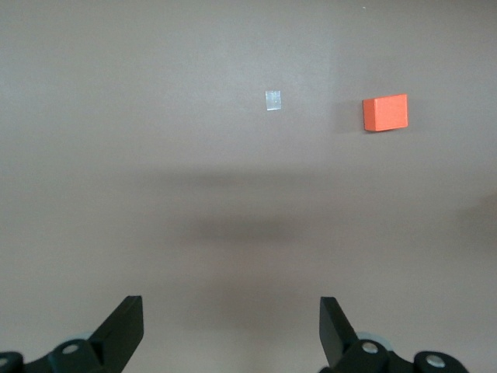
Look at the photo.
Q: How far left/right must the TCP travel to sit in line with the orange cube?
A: right by 212 millimetres
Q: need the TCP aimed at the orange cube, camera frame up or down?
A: up
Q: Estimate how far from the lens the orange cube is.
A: 450 millimetres
